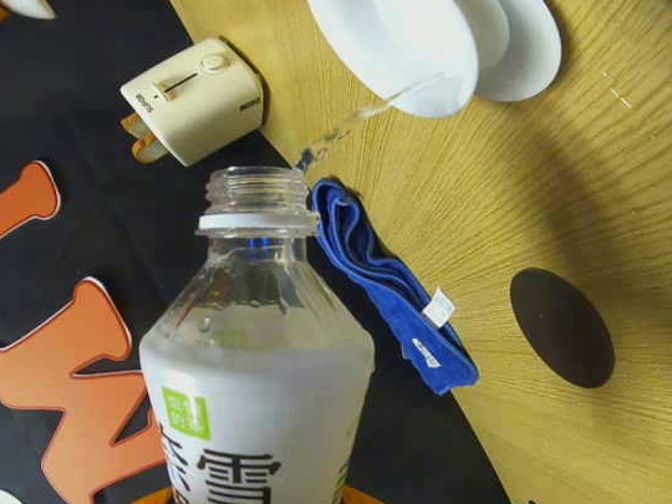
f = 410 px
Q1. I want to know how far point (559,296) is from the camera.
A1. approximately 221 mm

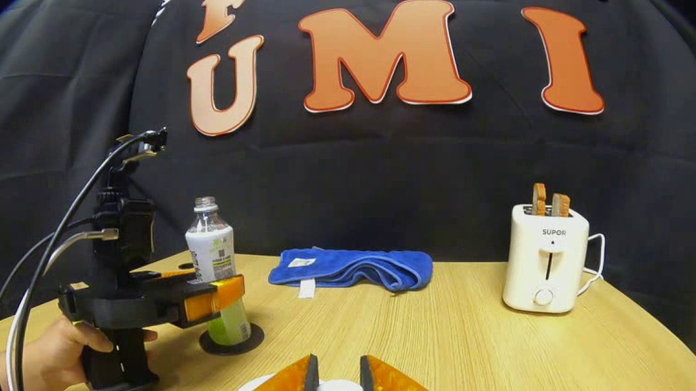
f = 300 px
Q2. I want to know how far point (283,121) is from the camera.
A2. approximately 687 mm

